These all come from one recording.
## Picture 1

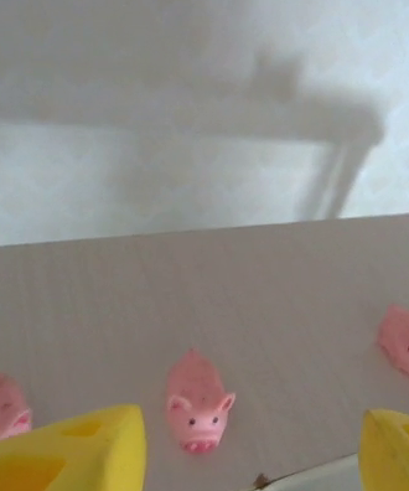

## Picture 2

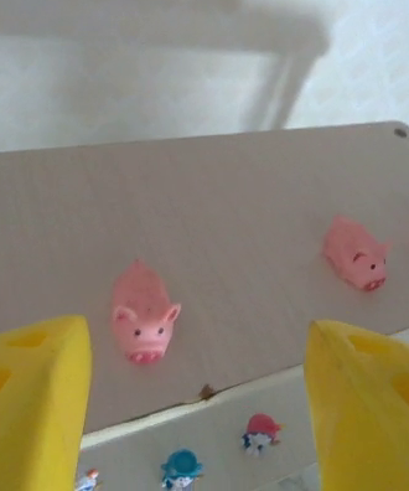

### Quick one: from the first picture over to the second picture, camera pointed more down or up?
down

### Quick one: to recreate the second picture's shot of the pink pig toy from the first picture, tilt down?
yes

